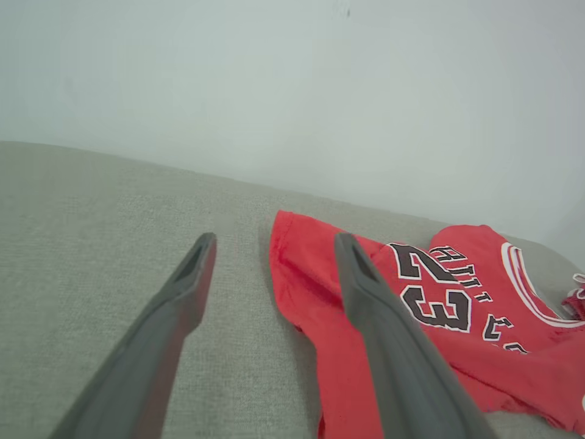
Point (506, 66) is how far from the camera? Answer in metres. No need to be exact. Answer in JSON.
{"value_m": 0.53}
distance from camera to point (354, 271)? Answer in metres. No need to be exact. Answer in JSON.
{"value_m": 0.09}
So how far away from us is point (339, 95) in this picture? Answer in metres. No need to be exact. Answer in JSON.
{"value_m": 0.51}
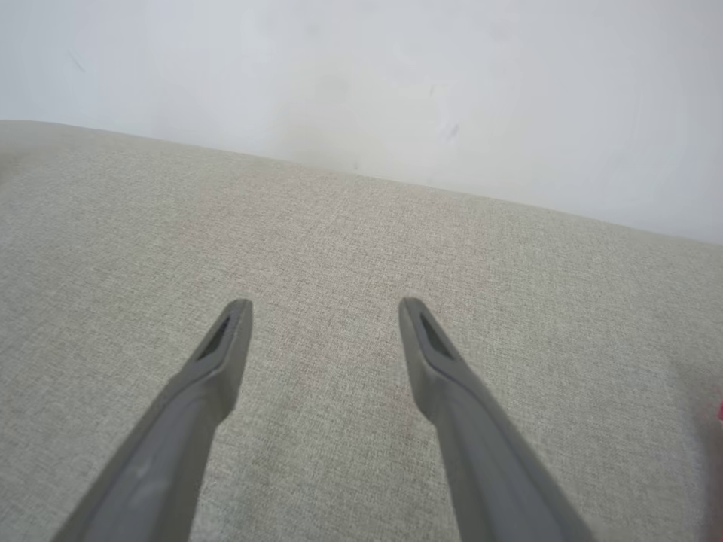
Point (26, 287) is how far from the camera? Answer in metres. No need to be exact. Answer in JSON.
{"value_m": 0.19}
distance from camera to point (373, 156)? Answer in metres. No need to be exact. Answer in JSON.
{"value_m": 0.48}
So how far away from us is point (701, 312) in this picture? Answer in metres. No need to be exact. Answer in JSON.
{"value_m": 0.22}
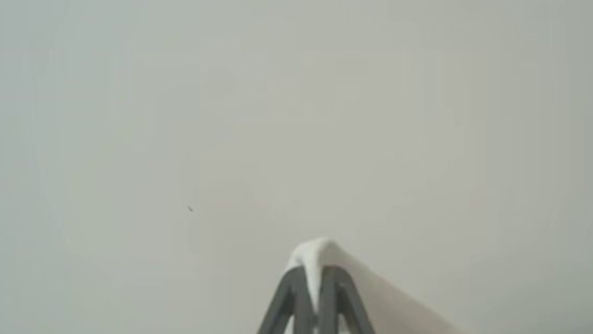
Point (533, 212) is how far from the camera? Answer in metres. No need to be exact. Answer in JSON.
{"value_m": 0.53}
distance from camera to point (316, 91)? Answer in metres. No need to be exact. Answer in JSON.
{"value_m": 0.56}
So how far away from us is point (501, 84) in this picture? Answer in metres. No need to be exact. Answer in JSON.
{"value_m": 0.52}
